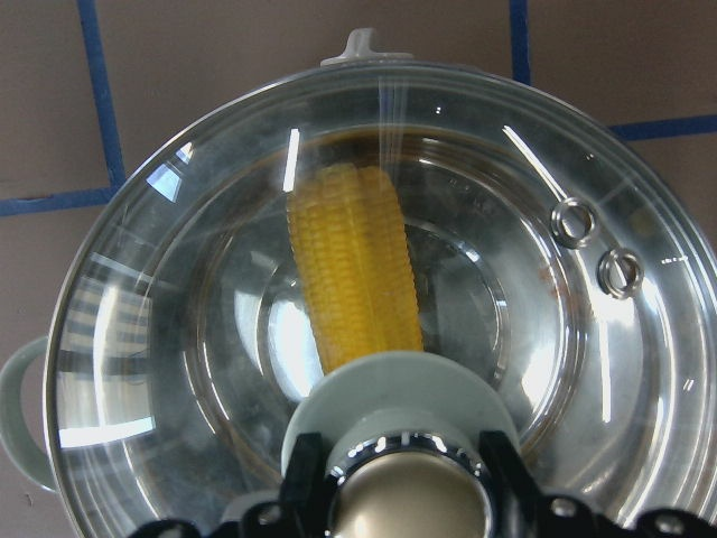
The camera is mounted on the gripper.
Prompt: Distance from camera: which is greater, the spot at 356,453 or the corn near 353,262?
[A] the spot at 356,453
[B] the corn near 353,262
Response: B

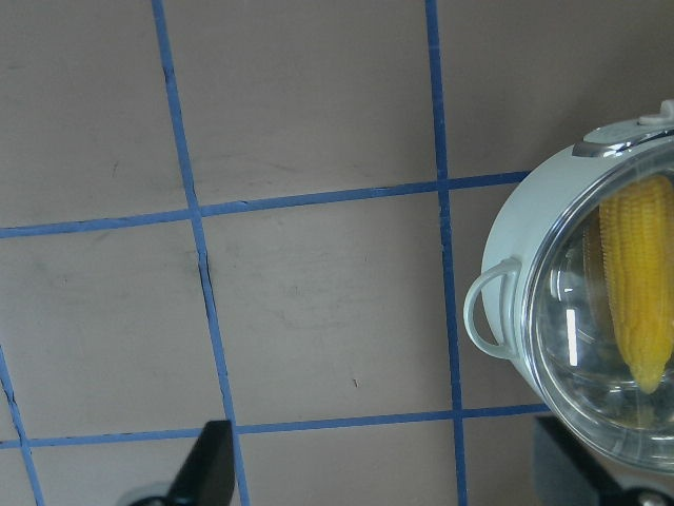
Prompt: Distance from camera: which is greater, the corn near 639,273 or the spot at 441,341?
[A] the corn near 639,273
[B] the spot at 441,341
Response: B

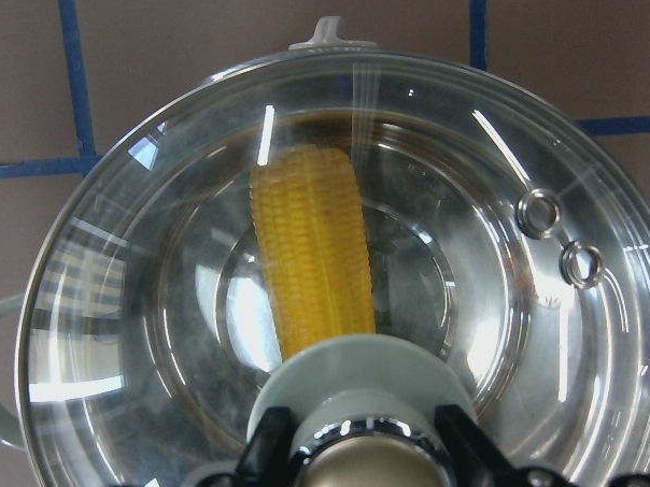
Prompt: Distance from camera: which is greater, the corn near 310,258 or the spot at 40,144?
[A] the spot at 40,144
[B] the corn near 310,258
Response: A

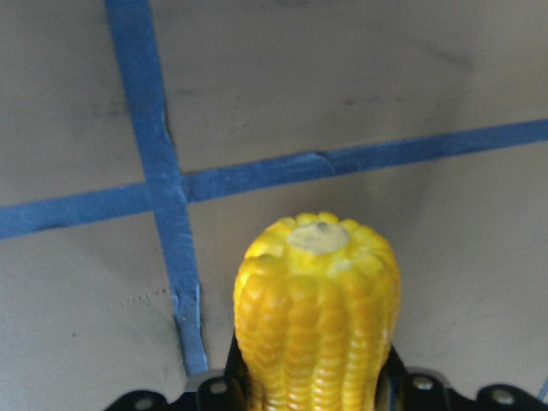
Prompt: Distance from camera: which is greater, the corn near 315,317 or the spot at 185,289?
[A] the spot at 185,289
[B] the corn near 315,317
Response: A

